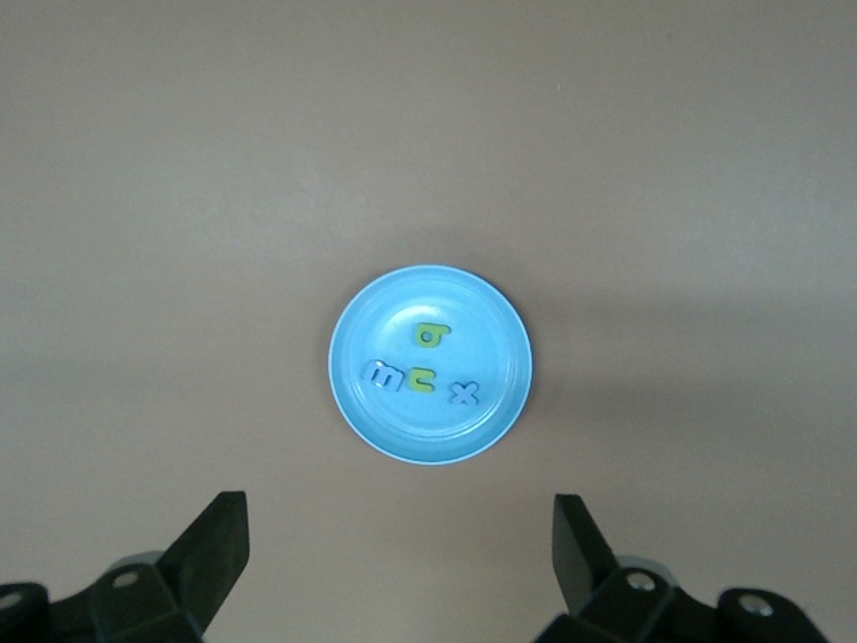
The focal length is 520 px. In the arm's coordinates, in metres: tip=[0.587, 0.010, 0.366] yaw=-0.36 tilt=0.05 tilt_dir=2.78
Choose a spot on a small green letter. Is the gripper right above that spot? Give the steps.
Small green letter: pixel (430, 334)
Going straight down, the gripper lands at: (441, 356)
Offset right in the image ≈ -0.011 m
Offset up in the image ≈ 0.023 m
Image right, in the arm's axes = (cos(yaw), sin(yaw)) = (cos(-0.36), sin(-0.36)) = (0.936, -0.352)
Image up, in the arm's axes = (-sin(yaw), cos(yaw)) = (0.352, 0.936)
Move = offset right × image right + offset up × image up = -0.011 × (0.936, -0.352) + 0.023 × (0.352, 0.936) = (-0.002, 0.025) m
Target = tip + move = (0.587, 0.010) + (-0.002, 0.025) = (0.585, 0.035) m
Distance to move = √((-0.002)² + 0.025²) = 0.025 m
Lined up (within 0.02 m)? 0.025 ≥ 0.02, so no
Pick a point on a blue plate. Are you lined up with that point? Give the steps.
Blue plate: pixel (430, 362)
Going straight down, the gripper lands at: (441, 356)
Offset right in the image ≈ -0.012 m
Offset up in the image ≈ -0.006 m
Image right, in the arm's axes = (cos(yaw), sin(yaw)) = (cos(-0.36), sin(-0.36)) = (0.936, -0.352)
Image up, in the arm's axes = (-sin(yaw), cos(yaw)) = (0.352, 0.936)
Move = offset right × image right + offset up × image up = -0.012 × (0.936, -0.352) + (-0.006) × (0.352, 0.936) = (-0.013, -0.001) m
Target = tip + move = (0.587, 0.010) + (-0.013, -0.001) = (0.574, 0.009) m
Distance to move = √((-0.013)² + (-0.001)²) = 0.013 m
Lined up (within 0.02 m)? 0.013 < 0.02, so yes
